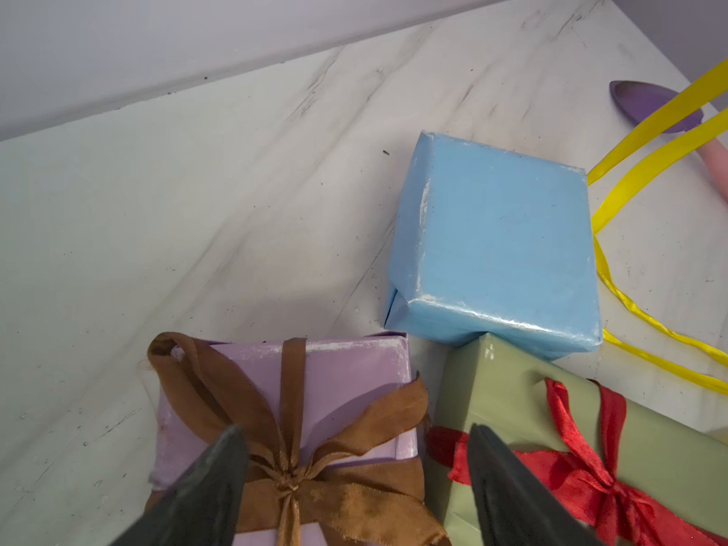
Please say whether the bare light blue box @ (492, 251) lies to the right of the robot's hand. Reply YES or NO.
YES.
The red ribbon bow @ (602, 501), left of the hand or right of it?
I'm going with right.
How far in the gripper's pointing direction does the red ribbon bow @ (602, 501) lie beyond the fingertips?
3.7 centimetres forward.
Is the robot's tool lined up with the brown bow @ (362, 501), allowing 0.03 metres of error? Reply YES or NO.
NO.
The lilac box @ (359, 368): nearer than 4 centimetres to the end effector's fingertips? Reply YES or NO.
NO.
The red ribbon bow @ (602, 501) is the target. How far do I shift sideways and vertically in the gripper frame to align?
It's 13.6 centimetres right and 10.2 centimetres down in the gripper's frame.
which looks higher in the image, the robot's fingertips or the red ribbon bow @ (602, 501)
The robot's fingertips are higher in the image.
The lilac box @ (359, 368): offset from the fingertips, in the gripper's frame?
The fingertips will meet the lilac box @ (359, 368) after a gripper-frame move of 0.2 centimetres left, 3.8 centimetres down and 6.9 centimetres forward.
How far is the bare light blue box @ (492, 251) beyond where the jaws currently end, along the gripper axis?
12.8 centimetres or so.
